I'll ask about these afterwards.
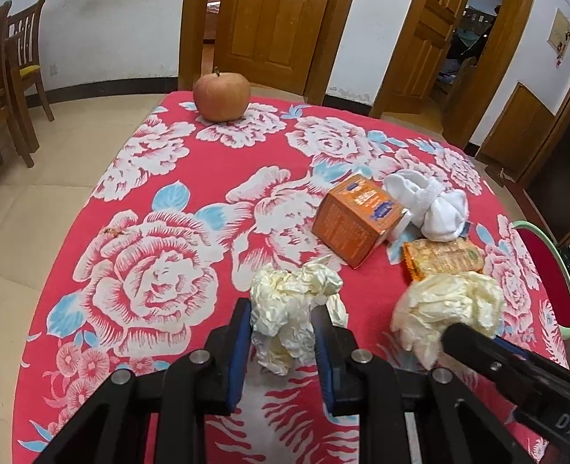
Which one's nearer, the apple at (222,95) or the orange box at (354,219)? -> the orange box
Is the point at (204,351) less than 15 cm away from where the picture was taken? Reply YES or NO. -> YES
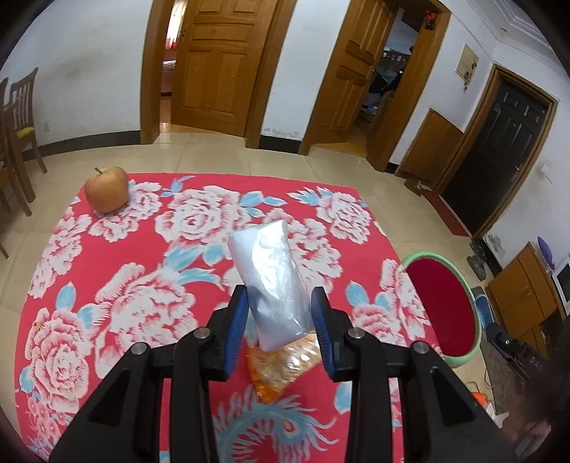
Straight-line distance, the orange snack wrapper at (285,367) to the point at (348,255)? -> about 18.9 cm
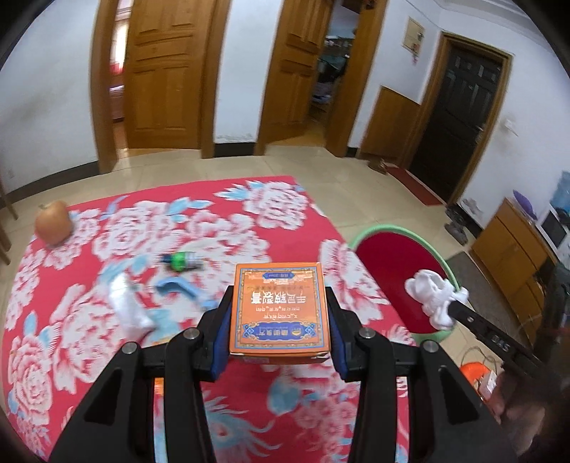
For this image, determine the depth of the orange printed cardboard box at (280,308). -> about 9.4 cm
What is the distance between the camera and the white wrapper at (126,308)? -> about 15.6 cm
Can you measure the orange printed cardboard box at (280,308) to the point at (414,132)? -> about 287.6 cm
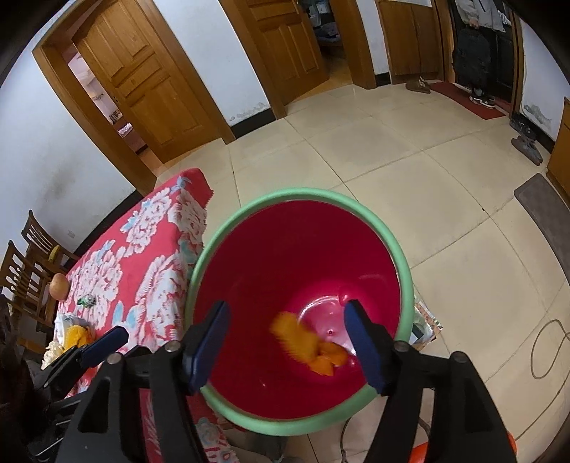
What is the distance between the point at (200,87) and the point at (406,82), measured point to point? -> about 181.4 cm
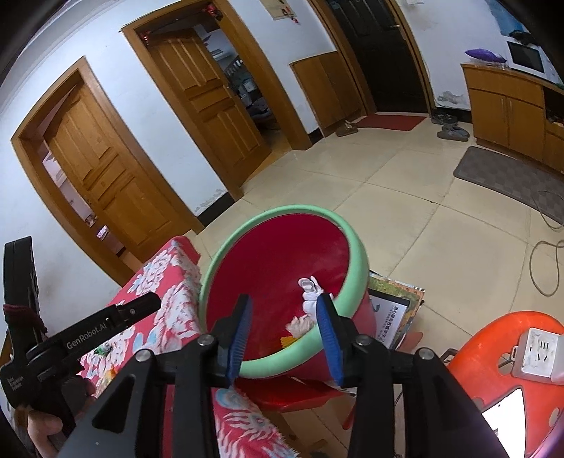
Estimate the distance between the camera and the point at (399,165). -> about 116.8 cm
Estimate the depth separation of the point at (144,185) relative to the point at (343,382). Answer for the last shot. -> about 152.0 cm
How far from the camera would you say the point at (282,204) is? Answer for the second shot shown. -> about 34.6 cm
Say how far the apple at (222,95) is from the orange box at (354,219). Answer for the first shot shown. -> about 21.1 cm
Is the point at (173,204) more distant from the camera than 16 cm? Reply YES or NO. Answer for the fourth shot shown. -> YES
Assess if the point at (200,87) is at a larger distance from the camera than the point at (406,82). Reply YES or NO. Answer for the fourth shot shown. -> NO
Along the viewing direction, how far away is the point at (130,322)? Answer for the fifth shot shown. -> about 13.5 cm
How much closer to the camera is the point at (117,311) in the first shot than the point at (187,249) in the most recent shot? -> 32.2 cm
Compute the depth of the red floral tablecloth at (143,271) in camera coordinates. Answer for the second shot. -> about 20.7 cm
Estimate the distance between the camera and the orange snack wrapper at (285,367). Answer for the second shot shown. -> about 16.3 cm
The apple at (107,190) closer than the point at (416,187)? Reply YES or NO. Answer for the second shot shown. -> YES
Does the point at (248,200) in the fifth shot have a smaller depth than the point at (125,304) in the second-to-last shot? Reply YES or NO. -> NO
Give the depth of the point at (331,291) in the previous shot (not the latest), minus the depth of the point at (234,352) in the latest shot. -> 32.5 cm
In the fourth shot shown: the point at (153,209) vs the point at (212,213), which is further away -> the point at (212,213)
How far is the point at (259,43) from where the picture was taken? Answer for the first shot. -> about 160.6 cm
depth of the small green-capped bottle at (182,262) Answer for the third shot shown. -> about 22.2 cm
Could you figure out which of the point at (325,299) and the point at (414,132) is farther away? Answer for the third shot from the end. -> the point at (414,132)
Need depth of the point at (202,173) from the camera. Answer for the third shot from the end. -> about 144.8 cm
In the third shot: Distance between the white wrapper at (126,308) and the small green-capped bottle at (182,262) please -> about 8.3 cm
